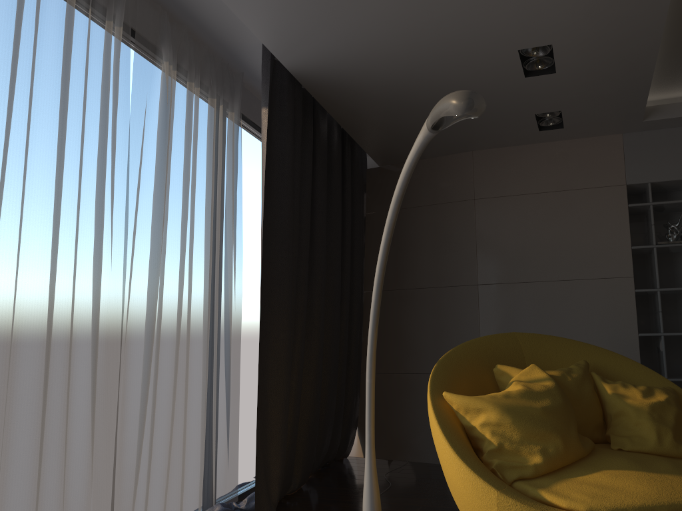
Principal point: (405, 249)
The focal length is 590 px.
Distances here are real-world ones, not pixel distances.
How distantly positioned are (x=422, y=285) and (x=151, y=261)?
2.50 meters

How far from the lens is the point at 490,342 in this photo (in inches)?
123

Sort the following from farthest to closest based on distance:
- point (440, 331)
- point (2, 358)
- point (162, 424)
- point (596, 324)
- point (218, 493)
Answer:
1. point (440, 331)
2. point (596, 324)
3. point (218, 493)
4. point (162, 424)
5. point (2, 358)

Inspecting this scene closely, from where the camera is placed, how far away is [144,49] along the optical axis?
287cm

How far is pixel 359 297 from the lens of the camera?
15.7 ft

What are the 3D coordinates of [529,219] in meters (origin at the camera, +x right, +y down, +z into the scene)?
(0.97, -0.23, 4.60)

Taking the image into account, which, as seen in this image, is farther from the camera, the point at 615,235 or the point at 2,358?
the point at 615,235

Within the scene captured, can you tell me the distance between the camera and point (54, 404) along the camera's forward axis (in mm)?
2232

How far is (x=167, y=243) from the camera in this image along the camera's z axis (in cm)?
301

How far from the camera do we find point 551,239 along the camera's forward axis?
453 cm

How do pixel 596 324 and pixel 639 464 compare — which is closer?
pixel 639 464

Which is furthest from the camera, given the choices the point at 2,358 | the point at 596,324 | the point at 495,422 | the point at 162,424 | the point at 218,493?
the point at 596,324

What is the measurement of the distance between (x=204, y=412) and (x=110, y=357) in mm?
773

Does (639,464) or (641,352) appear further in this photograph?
(641,352)

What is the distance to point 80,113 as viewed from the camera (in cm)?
241

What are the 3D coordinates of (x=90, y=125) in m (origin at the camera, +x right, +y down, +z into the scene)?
(-1.34, -0.53, 2.49)

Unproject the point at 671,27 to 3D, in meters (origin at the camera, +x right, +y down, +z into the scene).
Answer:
(1.50, -1.25, 3.31)

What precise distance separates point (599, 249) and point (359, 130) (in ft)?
6.56

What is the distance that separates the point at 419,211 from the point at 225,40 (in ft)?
7.09

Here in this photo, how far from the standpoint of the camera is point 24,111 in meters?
2.15

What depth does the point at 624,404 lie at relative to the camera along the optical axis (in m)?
2.76

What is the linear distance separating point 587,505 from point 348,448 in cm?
310

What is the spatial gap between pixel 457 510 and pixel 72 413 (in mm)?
2106
